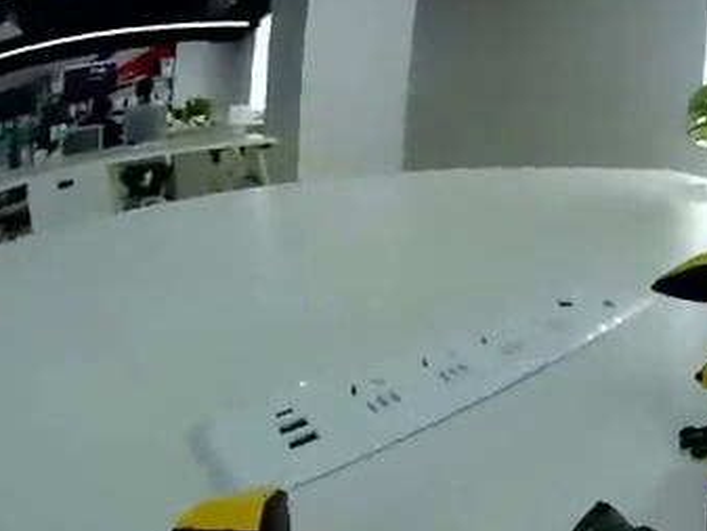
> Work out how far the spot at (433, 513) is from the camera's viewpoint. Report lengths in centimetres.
About 13.9 centimetres.
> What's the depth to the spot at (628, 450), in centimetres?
About 15.1 centimetres.
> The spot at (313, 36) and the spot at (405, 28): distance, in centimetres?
About 56.7 centimetres.
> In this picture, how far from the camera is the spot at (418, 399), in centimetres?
About 20.3 centimetres.
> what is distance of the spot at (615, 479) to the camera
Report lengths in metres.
About 0.138 metres.
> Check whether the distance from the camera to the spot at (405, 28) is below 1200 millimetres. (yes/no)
No.
